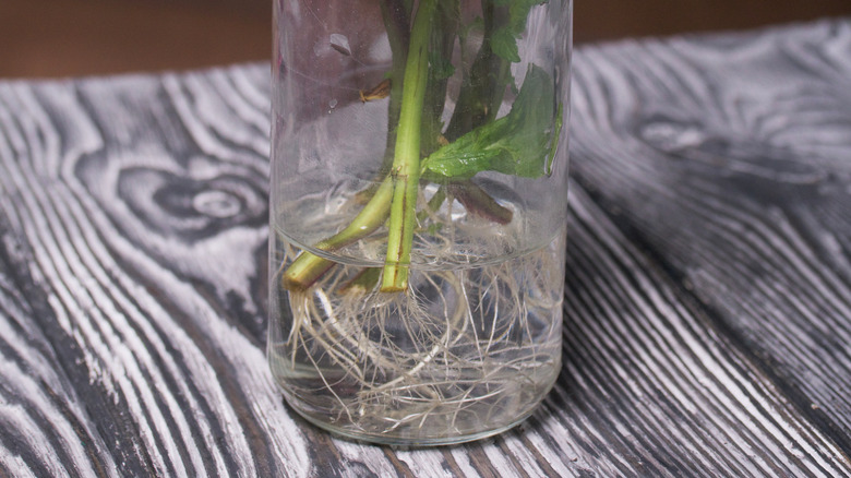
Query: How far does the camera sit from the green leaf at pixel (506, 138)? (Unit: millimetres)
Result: 341 mm
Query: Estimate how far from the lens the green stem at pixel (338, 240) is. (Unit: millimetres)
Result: 349 mm
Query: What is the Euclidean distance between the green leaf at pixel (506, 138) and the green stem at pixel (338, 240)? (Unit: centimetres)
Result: 4.4 cm
